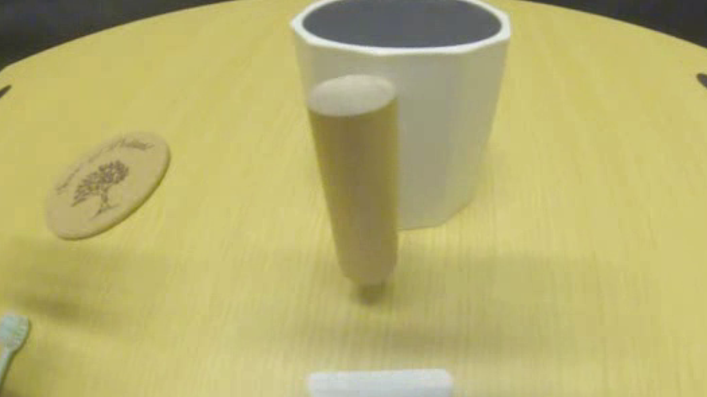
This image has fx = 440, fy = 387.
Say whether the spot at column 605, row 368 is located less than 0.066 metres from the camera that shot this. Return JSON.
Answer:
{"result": false}
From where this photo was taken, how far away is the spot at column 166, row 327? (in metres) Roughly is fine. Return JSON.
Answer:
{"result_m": 0.17}
